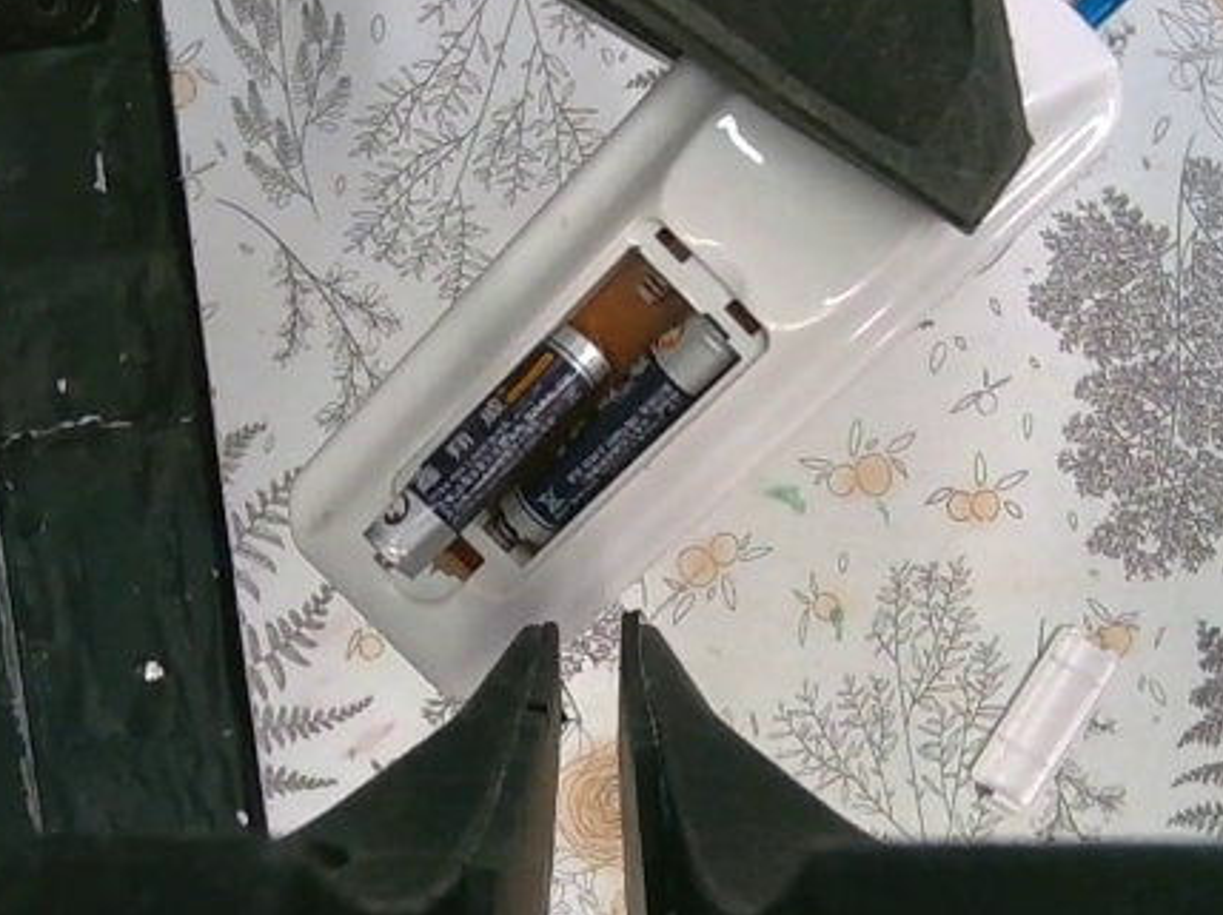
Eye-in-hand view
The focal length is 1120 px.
What's the actual width across the small white battery cover at (1064, 688)? Reply in plain English.
Answer:
Best guess: 0.9 inches.
What is the longest measurement of the small white battery cover at (1064, 688)? Reply in plain English.
Answer:
That's around 2.2 inches.
